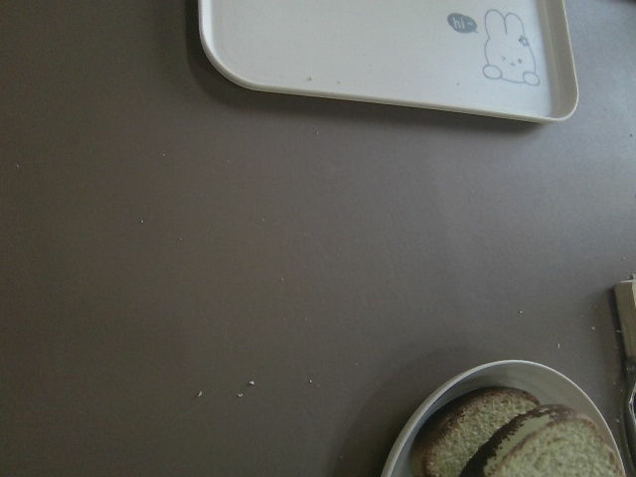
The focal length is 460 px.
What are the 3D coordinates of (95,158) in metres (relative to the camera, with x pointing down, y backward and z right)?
(-0.044, -0.244, -0.118)

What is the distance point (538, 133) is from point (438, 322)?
184 millimetres

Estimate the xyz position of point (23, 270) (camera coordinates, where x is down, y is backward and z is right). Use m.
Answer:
(0.014, -0.224, -0.143)

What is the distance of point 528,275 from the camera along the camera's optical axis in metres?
0.347

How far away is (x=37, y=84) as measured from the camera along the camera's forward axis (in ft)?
0.783

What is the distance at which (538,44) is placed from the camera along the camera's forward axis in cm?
38.9

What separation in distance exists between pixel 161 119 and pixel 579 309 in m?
0.334

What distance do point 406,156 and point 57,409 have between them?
0.833ft

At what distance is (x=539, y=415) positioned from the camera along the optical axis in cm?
26.2

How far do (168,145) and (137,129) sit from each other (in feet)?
0.059

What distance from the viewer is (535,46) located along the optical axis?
0.387m

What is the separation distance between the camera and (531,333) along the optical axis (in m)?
0.340

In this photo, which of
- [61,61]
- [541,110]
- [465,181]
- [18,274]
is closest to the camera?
[18,274]

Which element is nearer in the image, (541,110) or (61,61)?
(61,61)

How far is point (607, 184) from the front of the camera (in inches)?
15.67

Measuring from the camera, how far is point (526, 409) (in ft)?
0.992

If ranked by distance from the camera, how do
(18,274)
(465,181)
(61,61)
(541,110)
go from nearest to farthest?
(18,274) < (61,61) < (465,181) < (541,110)

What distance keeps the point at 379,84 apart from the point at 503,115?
4.02 inches

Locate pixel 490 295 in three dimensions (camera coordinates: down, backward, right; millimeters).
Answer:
(39, -330, 123)

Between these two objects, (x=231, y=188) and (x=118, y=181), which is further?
(x=231, y=188)

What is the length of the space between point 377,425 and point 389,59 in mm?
245

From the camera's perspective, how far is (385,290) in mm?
298

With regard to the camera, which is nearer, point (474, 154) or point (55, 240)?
point (55, 240)
